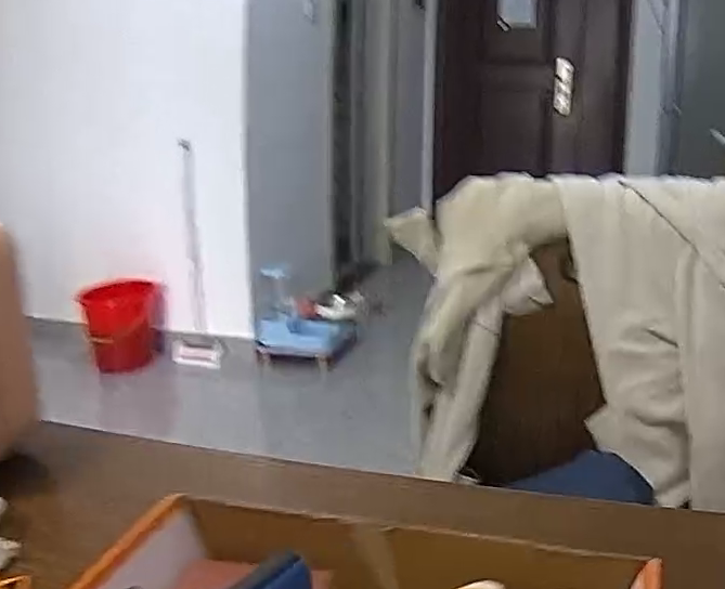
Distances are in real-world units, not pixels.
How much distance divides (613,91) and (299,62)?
205.7cm

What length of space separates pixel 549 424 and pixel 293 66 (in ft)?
7.772

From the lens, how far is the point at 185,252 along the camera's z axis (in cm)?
306.0

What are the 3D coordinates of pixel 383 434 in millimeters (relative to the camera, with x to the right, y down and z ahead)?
(59, 426, 2440)

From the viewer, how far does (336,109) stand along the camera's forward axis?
12.307ft

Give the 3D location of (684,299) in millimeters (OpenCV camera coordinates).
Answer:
(433, 2, 1031)

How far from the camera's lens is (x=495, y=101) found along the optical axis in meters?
4.649

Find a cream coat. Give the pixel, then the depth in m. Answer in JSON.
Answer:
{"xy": [645, 310], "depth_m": 1.059}

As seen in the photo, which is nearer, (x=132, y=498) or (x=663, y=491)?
(x=132, y=498)

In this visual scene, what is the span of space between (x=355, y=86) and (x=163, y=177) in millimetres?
1375

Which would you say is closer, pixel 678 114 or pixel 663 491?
pixel 663 491

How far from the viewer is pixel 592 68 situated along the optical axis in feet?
14.459

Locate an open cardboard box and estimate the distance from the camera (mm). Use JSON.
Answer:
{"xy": [418, 553], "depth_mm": 490}

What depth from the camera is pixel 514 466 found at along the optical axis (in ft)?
3.806

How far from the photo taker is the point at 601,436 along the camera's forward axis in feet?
3.551

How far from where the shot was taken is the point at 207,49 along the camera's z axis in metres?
2.807

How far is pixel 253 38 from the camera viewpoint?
2812mm

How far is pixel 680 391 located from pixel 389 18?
11.369 feet

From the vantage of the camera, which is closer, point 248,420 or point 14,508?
point 14,508
